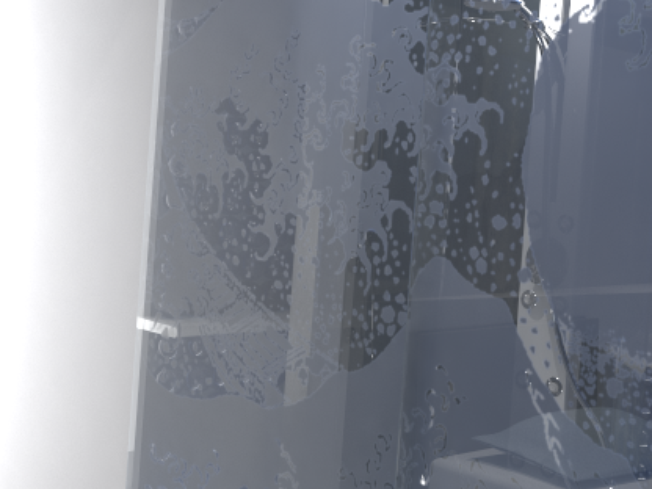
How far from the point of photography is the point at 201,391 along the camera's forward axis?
3.82 m

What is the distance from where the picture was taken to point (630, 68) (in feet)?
9.34

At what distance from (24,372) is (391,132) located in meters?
1.72

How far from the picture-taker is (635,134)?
2.84 m

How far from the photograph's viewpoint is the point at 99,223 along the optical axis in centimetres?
416

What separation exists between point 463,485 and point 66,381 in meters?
1.57

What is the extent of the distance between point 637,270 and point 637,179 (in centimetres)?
18

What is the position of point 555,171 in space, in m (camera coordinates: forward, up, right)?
(2.98, 0.16, 0.48)

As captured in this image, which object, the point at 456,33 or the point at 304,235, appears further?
the point at 304,235

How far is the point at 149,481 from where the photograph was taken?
3975mm

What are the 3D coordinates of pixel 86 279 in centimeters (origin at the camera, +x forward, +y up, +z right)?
(421, -11, -73)

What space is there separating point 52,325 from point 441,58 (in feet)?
5.72

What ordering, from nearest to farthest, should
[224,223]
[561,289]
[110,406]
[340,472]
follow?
1. [561,289]
2. [340,472]
3. [224,223]
4. [110,406]

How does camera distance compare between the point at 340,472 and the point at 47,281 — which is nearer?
the point at 340,472

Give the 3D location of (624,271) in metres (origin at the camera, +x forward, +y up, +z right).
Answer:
(2.87, -0.05, 0.60)

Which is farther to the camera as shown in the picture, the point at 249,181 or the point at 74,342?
the point at 74,342

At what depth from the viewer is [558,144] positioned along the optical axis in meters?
2.97

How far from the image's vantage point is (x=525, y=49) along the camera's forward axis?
3022 millimetres

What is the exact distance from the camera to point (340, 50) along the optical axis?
343cm

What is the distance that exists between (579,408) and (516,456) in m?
0.20

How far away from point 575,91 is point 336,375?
3.18 ft

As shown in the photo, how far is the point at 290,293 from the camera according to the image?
3.57 m

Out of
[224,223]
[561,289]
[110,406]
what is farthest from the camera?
[110,406]
